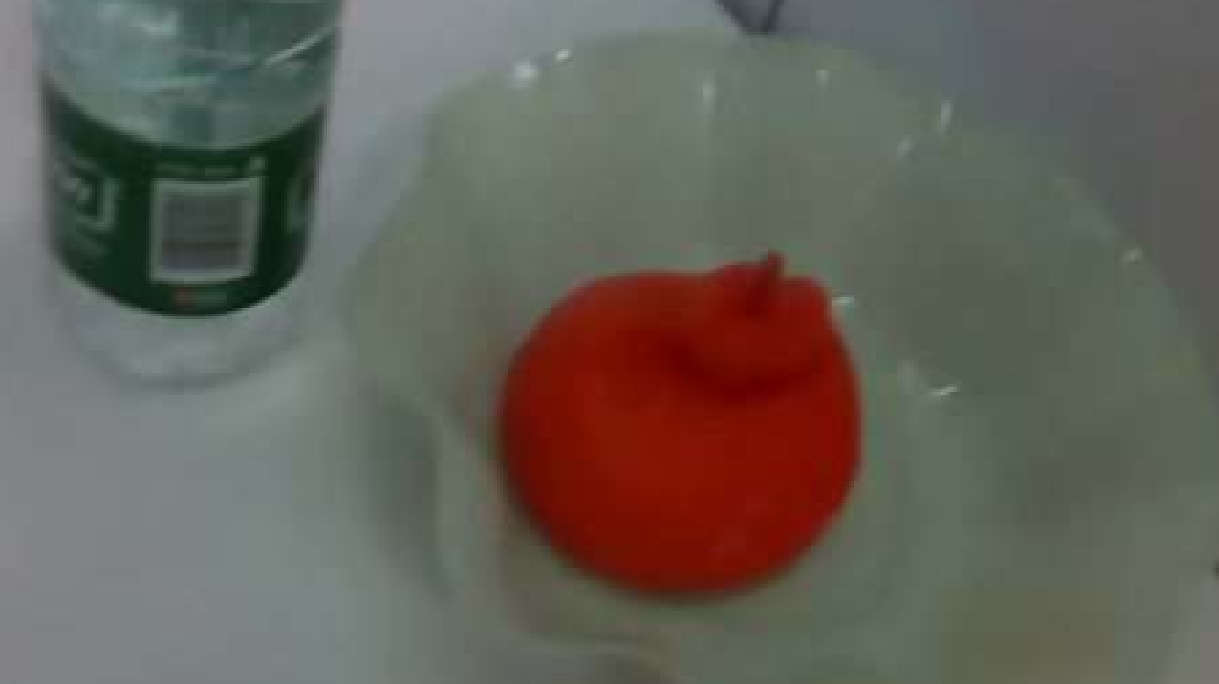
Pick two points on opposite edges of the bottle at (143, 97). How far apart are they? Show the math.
True size: about 5.6 cm
Opposite edges: (41, 97), (328, 97)
Size in the image = 328 - 41 = 287 px
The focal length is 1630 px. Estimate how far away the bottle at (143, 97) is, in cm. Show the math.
Depth = focal length * true size / size in the image = 1630 * 5.6 / 287 = 31.8 cm
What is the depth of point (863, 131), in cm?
44.7
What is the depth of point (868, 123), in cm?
44.6
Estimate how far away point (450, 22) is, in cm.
49.4
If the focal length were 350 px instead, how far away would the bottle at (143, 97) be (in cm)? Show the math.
Depth = focal length * true size / size in the image = 350 * 5.6 / 287 = 6.8 cm
